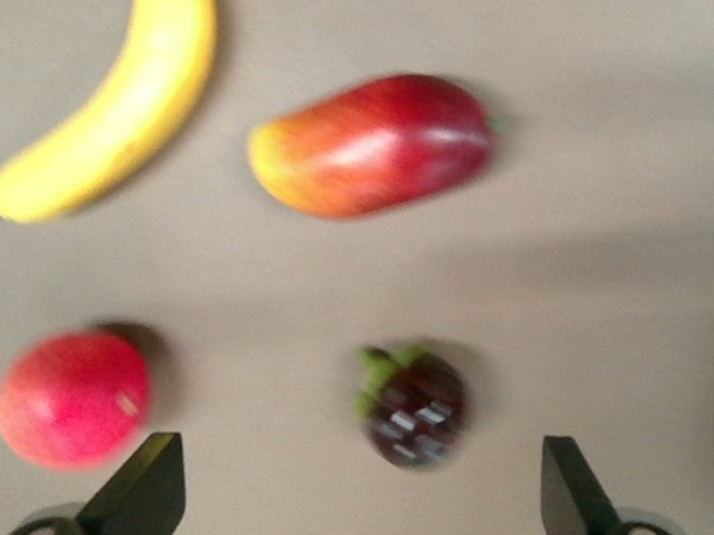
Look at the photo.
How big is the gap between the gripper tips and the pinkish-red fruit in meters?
0.228

